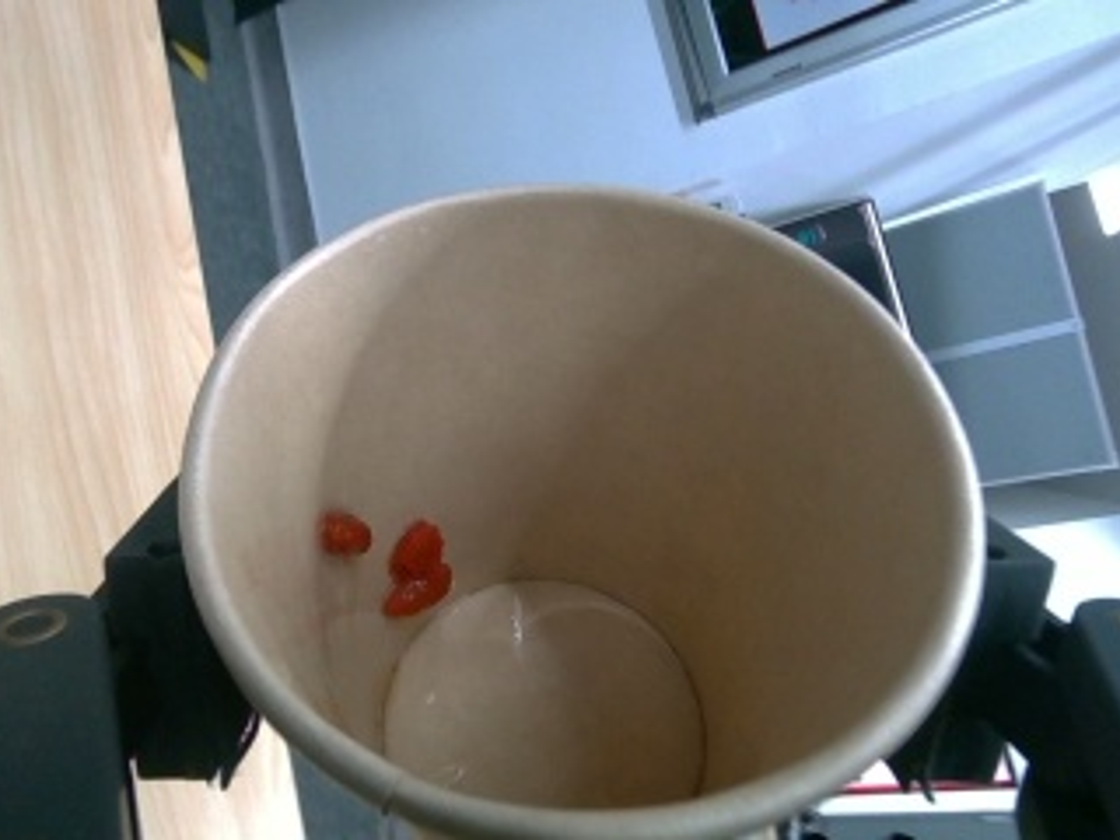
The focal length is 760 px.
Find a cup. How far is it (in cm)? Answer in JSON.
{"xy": [586, 509], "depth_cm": 13.8}
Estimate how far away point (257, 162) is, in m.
1.671
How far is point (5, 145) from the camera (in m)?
0.392
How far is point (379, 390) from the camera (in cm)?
10.3
